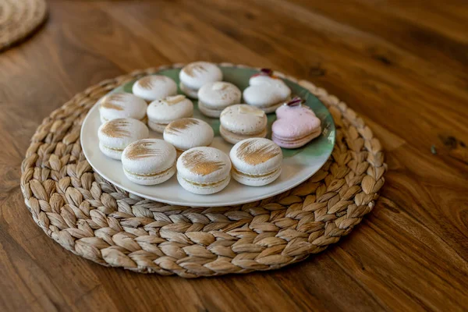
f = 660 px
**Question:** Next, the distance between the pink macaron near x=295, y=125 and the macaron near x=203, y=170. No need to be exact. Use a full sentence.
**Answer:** A string stretched from the pink macaron near x=295, y=125 to the macaron near x=203, y=170 would measure 5 inches.

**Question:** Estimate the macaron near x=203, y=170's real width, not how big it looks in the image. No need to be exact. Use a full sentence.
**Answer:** The macaron near x=203, y=170 has a width of 2 inches.

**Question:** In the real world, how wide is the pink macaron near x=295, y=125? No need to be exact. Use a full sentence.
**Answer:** The pink macaron near x=295, y=125 measures 2 inches across.

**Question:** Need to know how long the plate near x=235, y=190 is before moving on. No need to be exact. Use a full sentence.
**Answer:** The longest measurement of the plate near x=235, y=190 is around 9 inches.

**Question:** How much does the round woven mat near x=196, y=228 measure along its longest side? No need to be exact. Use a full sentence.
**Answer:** The longest measurement of the round woven mat near x=196, y=228 is around 13 inches.

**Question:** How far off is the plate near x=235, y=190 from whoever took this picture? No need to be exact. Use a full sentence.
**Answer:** The plate near x=235, y=190 sits 24 inches from the camera.

